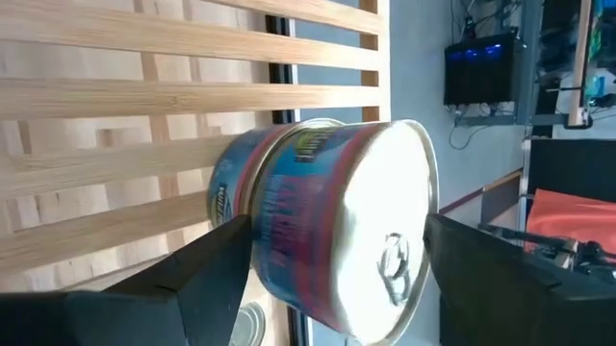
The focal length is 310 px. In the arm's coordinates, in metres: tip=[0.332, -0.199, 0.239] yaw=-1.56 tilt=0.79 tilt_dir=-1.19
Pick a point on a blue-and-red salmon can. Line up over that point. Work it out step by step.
Blue-and-red salmon can: pixel (345, 197)
Going straight down, the gripper lands at: (344, 226)
Gap right in the image ≈ -0.007 m
Gap up in the image ≈ 0.012 m
Image right, in the arm's axes = (cos(yaw), sin(yaw)) = (cos(-1.56), sin(-1.56)) = (0.011, -1.000)
Image up, in the arm's axes = (-sin(yaw), cos(yaw)) = (1.000, 0.011)
Move = gap right · image right + gap up · image up = -0.007 · (0.011, -1.000) + 0.012 · (1.000, 0.011) = (0.012, 0.007) m
Goal = tip + move = (0.332, -0.199) + (0.012, 0.007) = (0.344, -0.192) m
Distance to move = √(0.012² + 0.007²) = 0.014 m
Lined up before the move (within 0.02 m)? 0.014 < 0.02, so yes
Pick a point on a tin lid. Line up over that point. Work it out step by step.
Tin lid: pixel (379, 274)
Going straight down, the gripper lands at: (344, 226)
Gap right in the image ≈ 0.011 m
Gap up in the image ≈ -0.018 m
Image right, in the arm's axes = (cos(yaw), sin(yaw)) = (cos(-1.56), sin(-1.56)) = (0.011, -1.000)
Image up, in the arm's axes = (-sin(yaw), cos(yaw)) = (1.000, 0.011)
Move = gap right · image right + gap up · image up = 0.011 · (0.011, -1.000) + (-0.018) · (1.000, 0.011) = (-0.018, -0.011) m
Goal = tip + move = (0.332, -0.199) + (-0.018, -0.011) = (0.314, -0.210) m
Distance to move = √((-0.018)² + (-0.011)²) = 0.021 m
Lined up before the move (within 0.02 m)? 0.021 ≥ 0.02, so no
